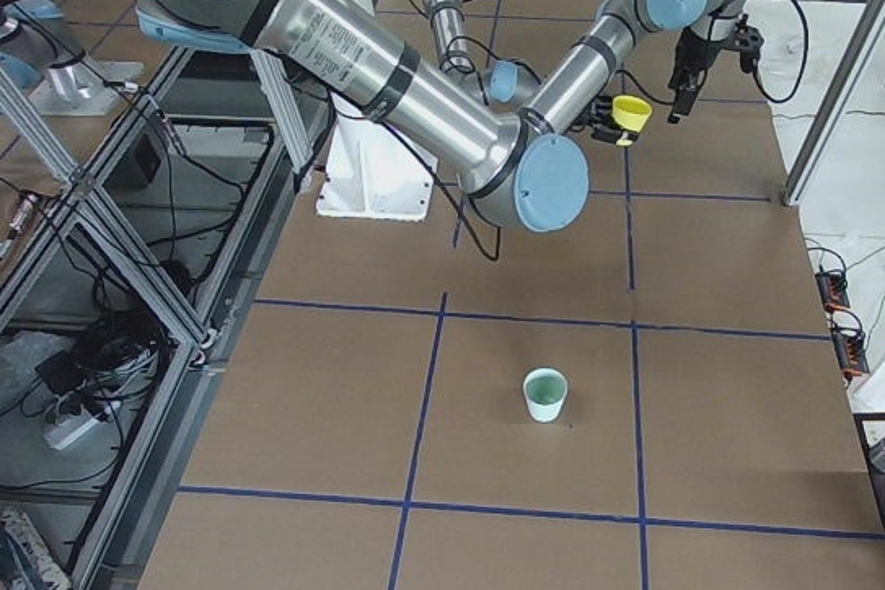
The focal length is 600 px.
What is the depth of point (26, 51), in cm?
149.3
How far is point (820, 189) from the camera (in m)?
1.630
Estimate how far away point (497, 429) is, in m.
1.098
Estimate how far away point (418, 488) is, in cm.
103.9
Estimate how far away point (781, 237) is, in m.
1.387
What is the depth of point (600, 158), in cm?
155.0
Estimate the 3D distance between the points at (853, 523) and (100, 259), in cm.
200.3
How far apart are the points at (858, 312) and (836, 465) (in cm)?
48.5
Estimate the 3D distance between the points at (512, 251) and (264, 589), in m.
0.812
